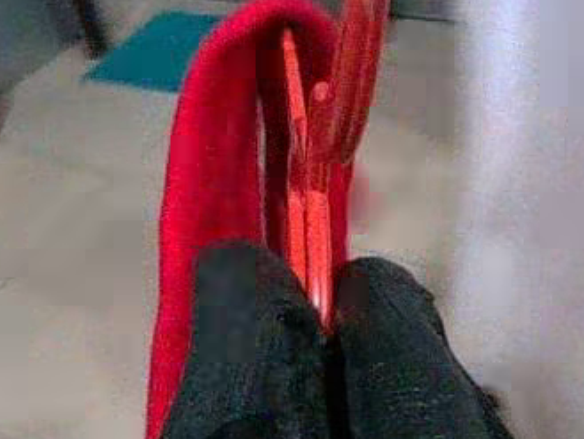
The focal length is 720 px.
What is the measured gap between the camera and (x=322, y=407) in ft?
0.219

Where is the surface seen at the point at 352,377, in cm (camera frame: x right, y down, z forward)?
(0.6, 1.5, 7.1)

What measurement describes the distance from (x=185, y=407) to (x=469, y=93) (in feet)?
2.057

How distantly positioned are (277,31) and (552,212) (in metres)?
0.518

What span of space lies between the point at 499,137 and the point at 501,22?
0.108 metres

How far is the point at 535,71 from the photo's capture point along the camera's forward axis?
22.19 inches

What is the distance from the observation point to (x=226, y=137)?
0.456ft

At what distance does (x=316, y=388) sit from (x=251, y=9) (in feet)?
0.314

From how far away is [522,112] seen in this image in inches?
23.73

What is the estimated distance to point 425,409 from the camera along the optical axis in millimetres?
65

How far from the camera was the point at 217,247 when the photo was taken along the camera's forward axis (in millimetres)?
90

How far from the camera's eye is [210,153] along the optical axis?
13.7 centimetres

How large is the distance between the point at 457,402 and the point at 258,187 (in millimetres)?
80

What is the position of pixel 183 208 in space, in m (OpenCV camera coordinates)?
(-0.020, -0.002, 0.133)

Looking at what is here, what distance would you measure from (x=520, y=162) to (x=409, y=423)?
60.1cm

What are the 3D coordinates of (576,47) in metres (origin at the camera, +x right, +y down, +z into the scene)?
(0.193, -0.118, 0.500)

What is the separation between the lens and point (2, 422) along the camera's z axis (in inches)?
39.91

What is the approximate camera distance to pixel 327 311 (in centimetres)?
8.9

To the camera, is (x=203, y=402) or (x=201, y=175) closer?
(x=203, y=402)
